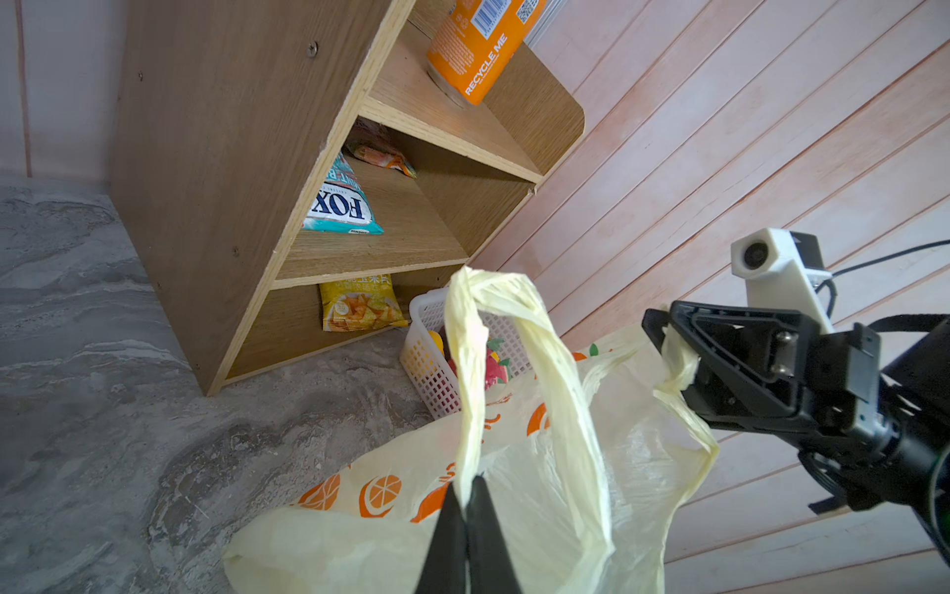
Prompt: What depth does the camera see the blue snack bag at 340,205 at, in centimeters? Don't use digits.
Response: thirty-two centimetres

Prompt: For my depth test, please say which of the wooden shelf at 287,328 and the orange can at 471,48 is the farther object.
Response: the wooden shelf

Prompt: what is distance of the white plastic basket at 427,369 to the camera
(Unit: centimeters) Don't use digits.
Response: forty-seven centimetres

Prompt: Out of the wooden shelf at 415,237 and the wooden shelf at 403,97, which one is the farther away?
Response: the wooden shelf at 415,237

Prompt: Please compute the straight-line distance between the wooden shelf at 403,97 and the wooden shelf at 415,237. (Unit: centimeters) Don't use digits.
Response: twenty-two centimetres

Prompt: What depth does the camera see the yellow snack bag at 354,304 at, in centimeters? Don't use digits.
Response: forty-eight centimetres

